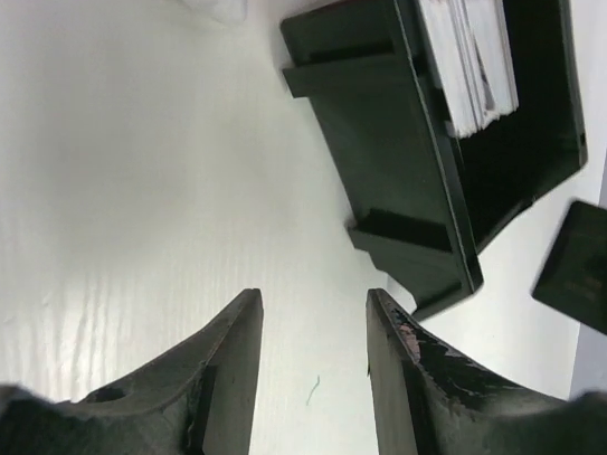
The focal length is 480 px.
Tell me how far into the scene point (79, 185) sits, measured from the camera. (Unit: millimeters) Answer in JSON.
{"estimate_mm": 180}
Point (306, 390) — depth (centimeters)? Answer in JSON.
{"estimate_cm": 26.5}
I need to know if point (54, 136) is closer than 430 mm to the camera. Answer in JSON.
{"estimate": true}
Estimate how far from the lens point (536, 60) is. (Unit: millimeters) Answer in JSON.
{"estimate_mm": 242}
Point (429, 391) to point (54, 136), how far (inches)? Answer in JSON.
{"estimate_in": 6.2}
